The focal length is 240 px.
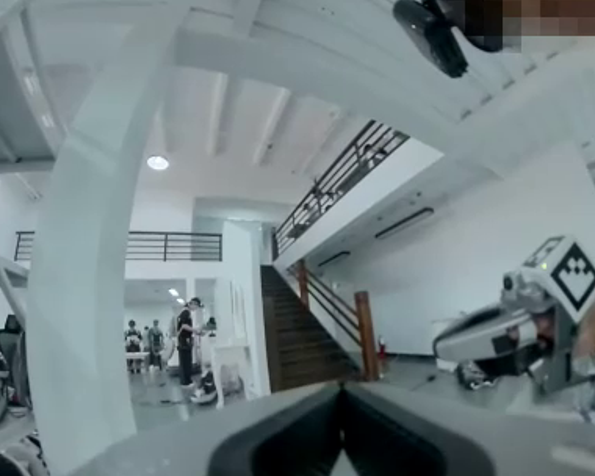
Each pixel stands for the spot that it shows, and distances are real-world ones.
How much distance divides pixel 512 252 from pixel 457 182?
1324 millimetres

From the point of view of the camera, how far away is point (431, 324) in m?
3.479

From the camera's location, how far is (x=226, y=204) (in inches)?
268.53

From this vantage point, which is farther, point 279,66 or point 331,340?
point 331,340

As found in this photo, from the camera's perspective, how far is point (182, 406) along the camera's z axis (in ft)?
8.184

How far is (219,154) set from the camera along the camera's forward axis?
687.7cm

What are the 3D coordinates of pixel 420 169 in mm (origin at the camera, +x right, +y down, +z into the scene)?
(1444, -854, 2586)

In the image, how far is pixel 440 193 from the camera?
3.427 metres

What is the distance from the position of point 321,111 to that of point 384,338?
551.6cm

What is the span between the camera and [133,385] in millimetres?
3372

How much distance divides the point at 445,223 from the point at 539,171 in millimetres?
1619

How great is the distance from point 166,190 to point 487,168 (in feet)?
23.437

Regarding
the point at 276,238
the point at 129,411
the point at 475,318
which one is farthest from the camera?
the point at 276,238

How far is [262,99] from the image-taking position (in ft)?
17.420

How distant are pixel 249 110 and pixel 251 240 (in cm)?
408.9

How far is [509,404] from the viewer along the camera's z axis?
4.316ft

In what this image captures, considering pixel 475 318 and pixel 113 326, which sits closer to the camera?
pixel 475 318

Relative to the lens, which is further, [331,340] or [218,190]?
[218,190]

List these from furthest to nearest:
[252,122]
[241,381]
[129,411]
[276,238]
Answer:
[276,238] > [252,122] > [241,381] > [129,411]

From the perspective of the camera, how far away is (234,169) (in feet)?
22.920

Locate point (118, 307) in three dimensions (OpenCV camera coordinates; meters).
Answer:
(-0.588, 0.207, 0.669)

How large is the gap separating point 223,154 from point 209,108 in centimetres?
165.2

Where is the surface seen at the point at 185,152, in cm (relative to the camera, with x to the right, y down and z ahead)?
(-322.3, -247.7, 654.7)
